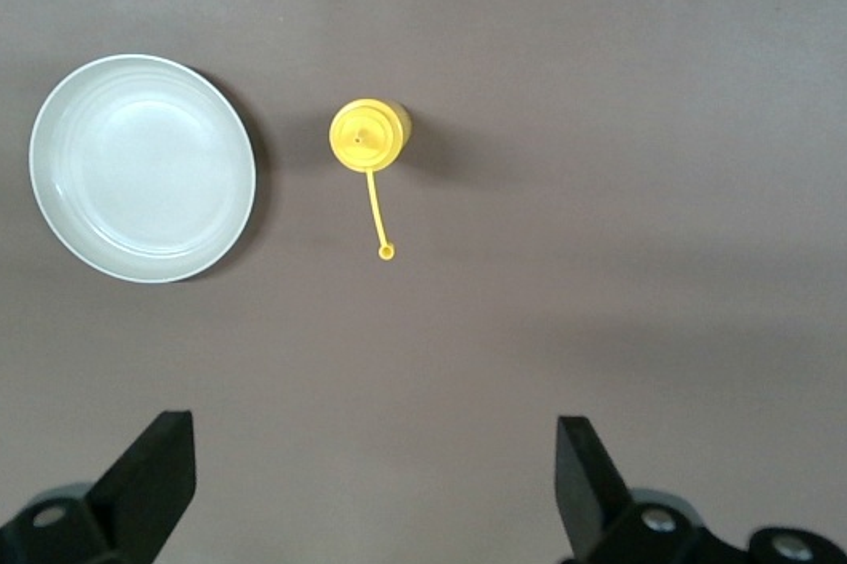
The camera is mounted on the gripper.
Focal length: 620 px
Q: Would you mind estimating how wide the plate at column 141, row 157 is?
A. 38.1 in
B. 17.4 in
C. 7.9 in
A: C.
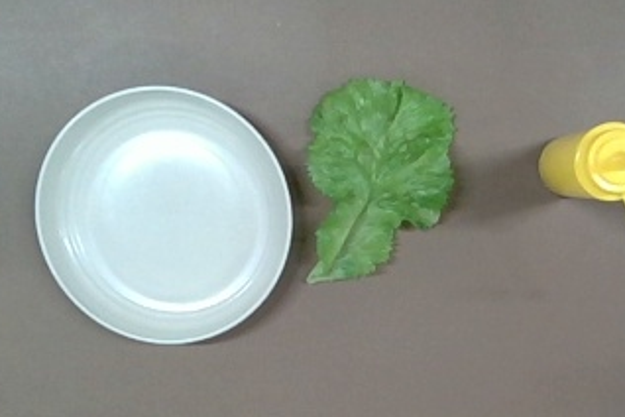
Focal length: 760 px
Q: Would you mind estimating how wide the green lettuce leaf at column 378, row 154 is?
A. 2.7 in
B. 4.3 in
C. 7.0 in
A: B.
